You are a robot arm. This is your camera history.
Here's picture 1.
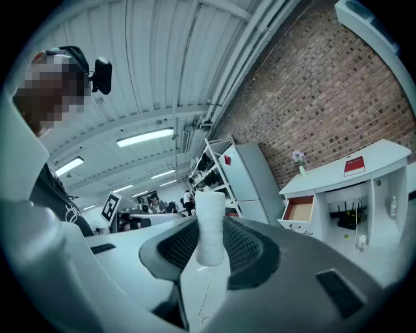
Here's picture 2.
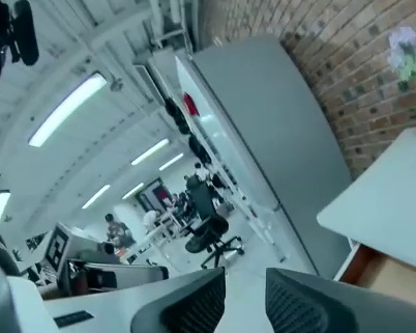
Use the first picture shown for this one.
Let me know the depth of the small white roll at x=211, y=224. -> Approx. 10 cm.
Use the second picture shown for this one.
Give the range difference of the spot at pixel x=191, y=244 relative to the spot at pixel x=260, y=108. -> Approx. 95 cm.
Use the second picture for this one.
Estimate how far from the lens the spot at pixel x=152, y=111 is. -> Approx. 330 cm.
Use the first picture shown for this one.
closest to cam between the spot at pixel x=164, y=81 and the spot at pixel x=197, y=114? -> The spot at pixel x=164, y=81.
